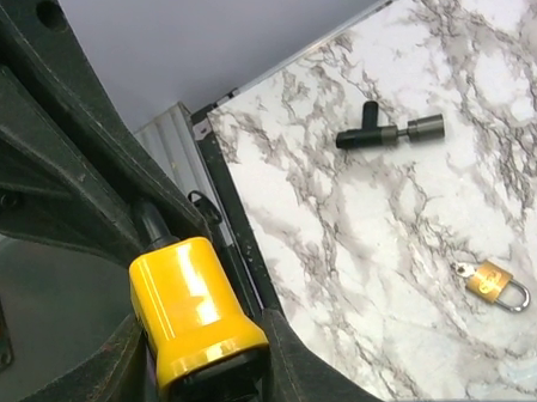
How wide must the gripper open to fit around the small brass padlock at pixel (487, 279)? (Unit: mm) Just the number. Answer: 36
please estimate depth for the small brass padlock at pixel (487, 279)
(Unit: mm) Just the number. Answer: 485
